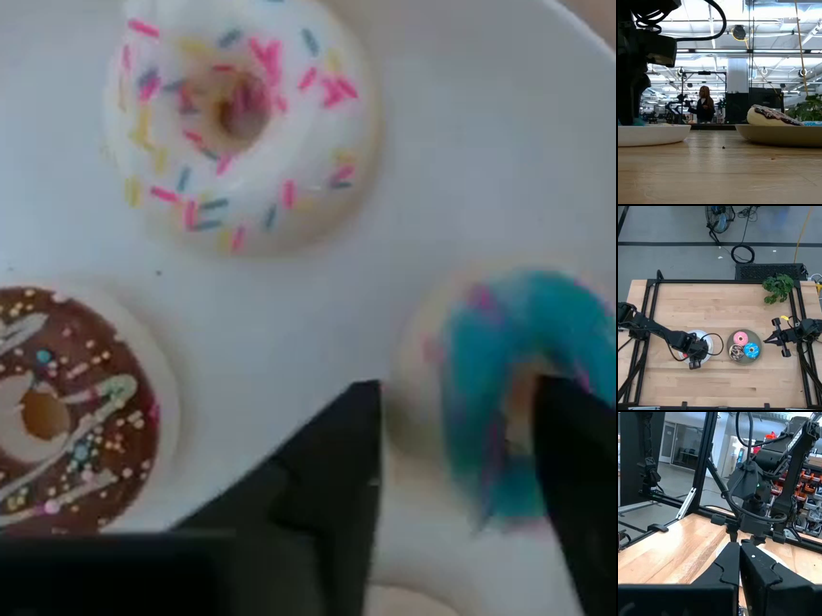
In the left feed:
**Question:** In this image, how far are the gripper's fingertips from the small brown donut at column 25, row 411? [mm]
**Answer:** About 77 millimeters from the small brown donut at column 25, row 411.

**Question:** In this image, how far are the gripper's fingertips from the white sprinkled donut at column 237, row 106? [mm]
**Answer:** About 66 millimeters from the white sprinkled donut at column 237, row 106.

